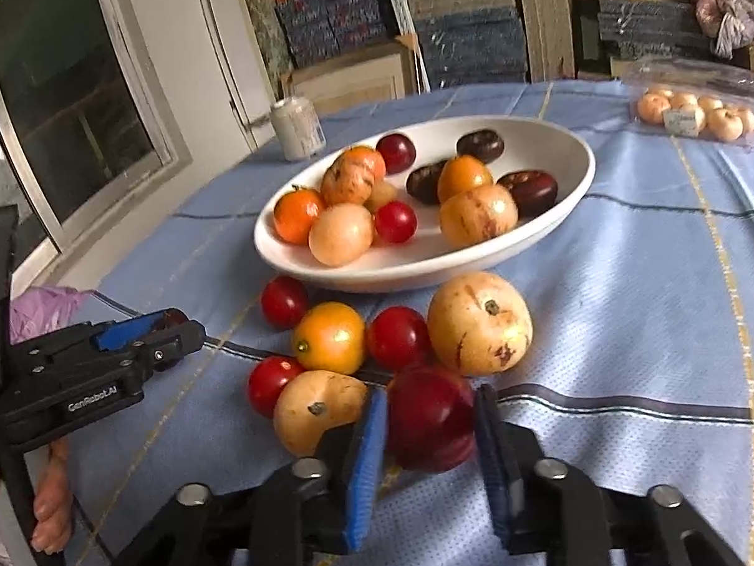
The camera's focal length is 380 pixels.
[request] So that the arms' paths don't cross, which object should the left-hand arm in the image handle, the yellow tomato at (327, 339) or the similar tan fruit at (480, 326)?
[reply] the yellow tomato
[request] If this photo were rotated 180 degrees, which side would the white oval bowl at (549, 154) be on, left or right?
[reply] left
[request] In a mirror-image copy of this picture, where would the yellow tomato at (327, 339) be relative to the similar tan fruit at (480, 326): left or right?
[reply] right
